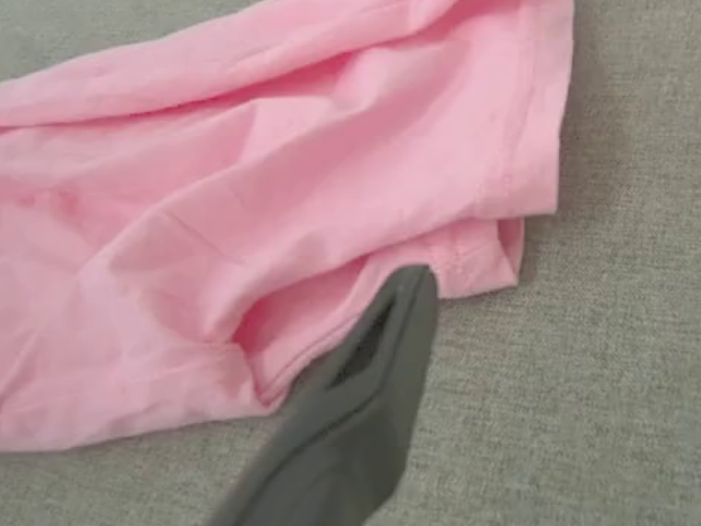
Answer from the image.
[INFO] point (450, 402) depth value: 17.7 cm.
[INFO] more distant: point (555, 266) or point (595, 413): Point (555, 266).
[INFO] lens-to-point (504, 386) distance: 17.2 cm.
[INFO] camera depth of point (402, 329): 9.7 cm.
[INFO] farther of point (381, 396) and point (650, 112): Point (650, 112).
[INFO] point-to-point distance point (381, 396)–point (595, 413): 8.6 cm.
